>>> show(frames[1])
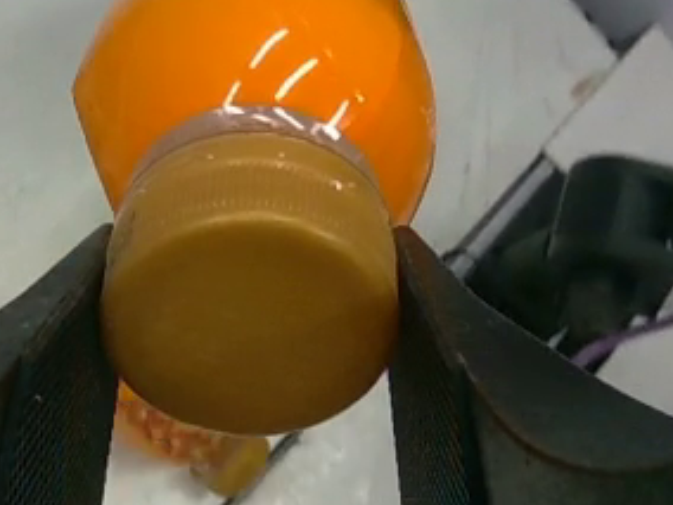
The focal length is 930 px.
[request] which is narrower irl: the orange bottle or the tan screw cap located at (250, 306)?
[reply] The tan screw cap
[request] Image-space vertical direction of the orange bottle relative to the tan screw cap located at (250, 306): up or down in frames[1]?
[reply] Up
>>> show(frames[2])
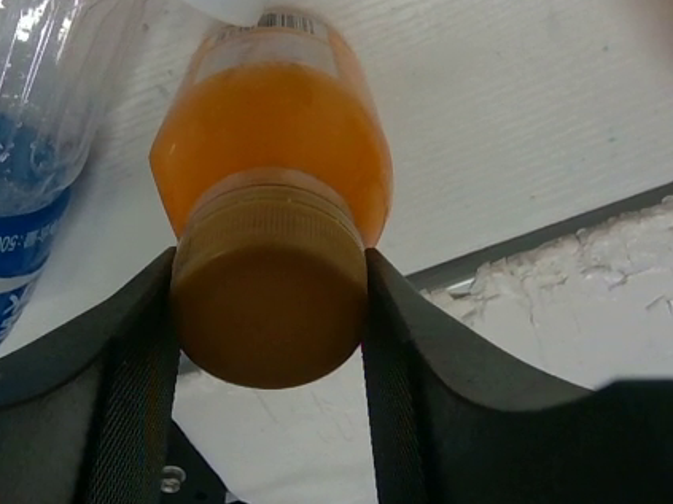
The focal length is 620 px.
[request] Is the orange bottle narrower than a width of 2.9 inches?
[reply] Yes
